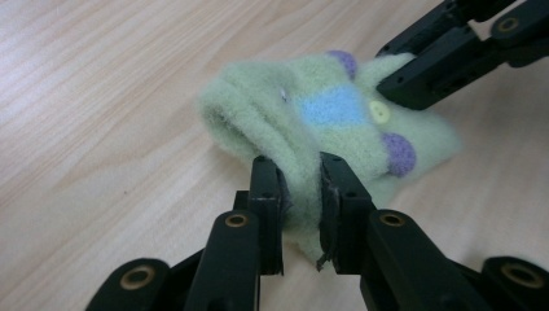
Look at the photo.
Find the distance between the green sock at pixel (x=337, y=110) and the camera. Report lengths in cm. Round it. I'd say 10 centimeters.
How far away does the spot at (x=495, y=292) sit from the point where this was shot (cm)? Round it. Somewhere near 5 centimeters.
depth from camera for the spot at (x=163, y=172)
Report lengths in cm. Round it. It's about 13 centimeters away.
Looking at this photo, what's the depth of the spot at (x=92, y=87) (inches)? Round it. Somewhere near 5 inches.
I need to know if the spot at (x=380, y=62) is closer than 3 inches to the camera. no
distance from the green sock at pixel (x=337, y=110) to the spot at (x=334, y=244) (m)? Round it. Approximately 0.05 meters.
